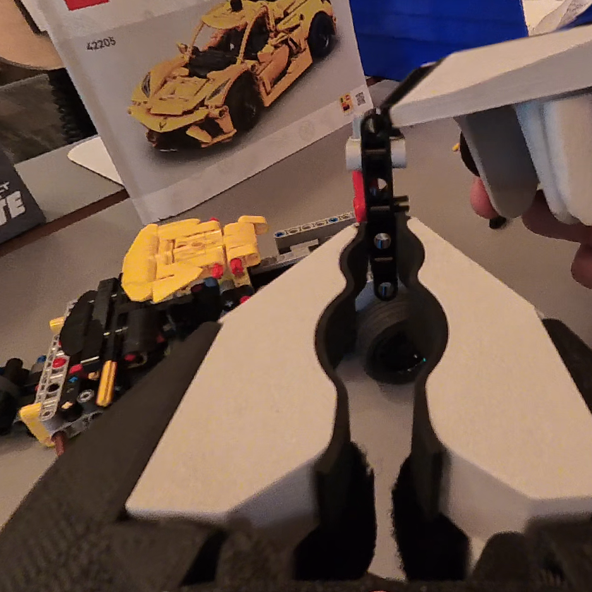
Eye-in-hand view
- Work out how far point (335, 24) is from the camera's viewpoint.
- about 47.8 cm
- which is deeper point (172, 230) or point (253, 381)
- point (172, 230)
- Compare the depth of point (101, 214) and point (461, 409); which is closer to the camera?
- point (461, 409)
